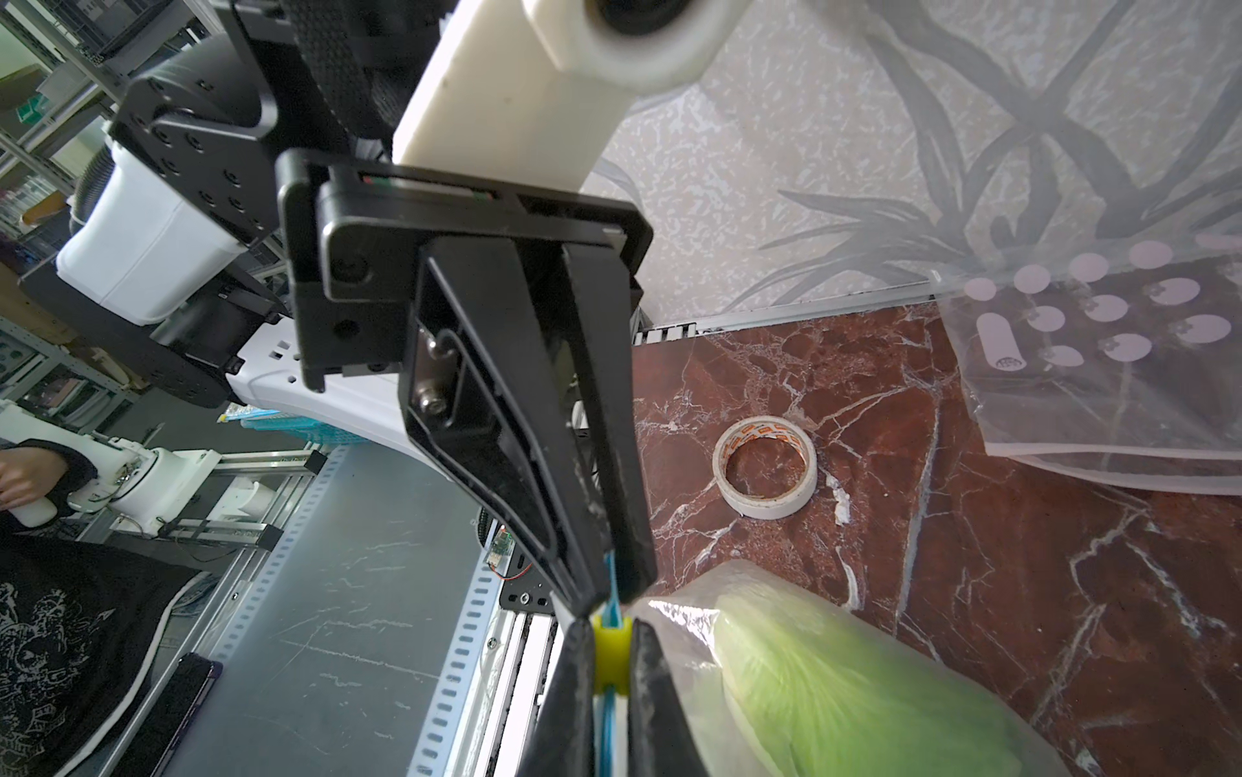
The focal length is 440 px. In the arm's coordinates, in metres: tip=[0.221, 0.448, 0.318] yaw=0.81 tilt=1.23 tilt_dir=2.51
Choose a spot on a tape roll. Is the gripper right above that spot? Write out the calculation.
Tape roll: at (765, 508)
Where the gripper would land: (609, 640)
Gap right in the picture ≈ 0.044 m
Gap up in the picture ≈ 0.167 m
Picture right, in the arm's axes = (cos(yaw), sin(yaw)) = (cos(0.81), sin(0.81)) = (0.689, 0.724)
Picture up, in the arm's axes = (-sin(yaw), cos(yaw)) = (-0.724, 0.689)
Move = gap right × picture right + gap up × picture up = 0.044 × (0.689, 0.724) + 0.167 × (-0.724, 0.689) = (-0.091, 0.147) m
New position = tip + move = (0.221, 0.448) + (-0.091, 0.147) = (0.130, 0.595) m
Length of the move = √((-0.091)² + 0.147²) = 0.173 m
Lined up (within 0.02 m)? 0.173 ≥ 0.02, so no
